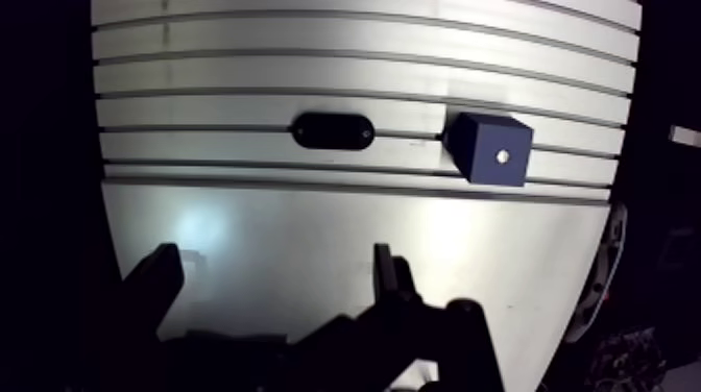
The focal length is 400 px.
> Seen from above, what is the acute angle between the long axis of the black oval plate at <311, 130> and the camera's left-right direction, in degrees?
4
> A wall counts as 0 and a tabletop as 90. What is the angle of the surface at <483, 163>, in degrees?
89
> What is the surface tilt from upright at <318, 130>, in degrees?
75
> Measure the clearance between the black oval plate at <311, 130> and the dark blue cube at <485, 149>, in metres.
0.094
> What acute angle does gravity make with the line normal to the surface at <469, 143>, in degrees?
79
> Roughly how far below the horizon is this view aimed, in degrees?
69
